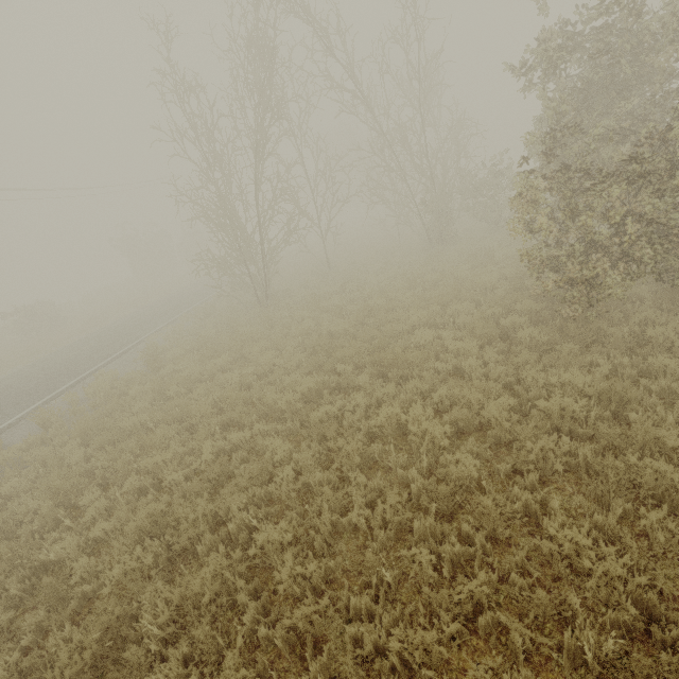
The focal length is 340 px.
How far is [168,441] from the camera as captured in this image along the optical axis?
7.83m

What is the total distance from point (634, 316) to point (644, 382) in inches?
89.5

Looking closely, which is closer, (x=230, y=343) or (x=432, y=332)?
(x=432, y=332)

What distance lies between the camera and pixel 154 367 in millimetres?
12555

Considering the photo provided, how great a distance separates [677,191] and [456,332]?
4630 millimetres

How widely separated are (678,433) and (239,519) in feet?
19.7

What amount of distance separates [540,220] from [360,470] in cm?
608

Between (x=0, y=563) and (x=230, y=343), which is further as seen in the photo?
(x=230, y=343)

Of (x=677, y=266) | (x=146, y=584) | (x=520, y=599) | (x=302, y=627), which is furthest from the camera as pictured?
(x=677, y=266)

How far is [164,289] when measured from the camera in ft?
108

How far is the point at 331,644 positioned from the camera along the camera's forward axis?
359cm

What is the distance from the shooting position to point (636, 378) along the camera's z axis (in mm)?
5957

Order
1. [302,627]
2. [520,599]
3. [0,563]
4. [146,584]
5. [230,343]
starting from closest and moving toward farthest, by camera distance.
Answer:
[520,599] → [302,627] → [146,584] → [0,563] → [230,343]

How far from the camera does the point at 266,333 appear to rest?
13.1 meters

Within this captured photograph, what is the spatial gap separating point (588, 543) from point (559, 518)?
54cm

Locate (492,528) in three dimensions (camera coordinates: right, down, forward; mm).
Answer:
(1854, 2290, 4105)

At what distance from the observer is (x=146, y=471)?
7.09 metres

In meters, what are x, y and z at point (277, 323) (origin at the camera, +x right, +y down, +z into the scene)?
(-2.54, -0.67, 13.91)

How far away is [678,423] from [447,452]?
10.4 ft

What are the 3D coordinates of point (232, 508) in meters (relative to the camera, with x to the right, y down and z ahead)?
(-1.66, 2.63, 5.28)

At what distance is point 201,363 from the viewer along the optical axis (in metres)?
11.9

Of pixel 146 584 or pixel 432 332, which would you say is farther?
pixel 432 332

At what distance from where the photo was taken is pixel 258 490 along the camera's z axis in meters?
5.49
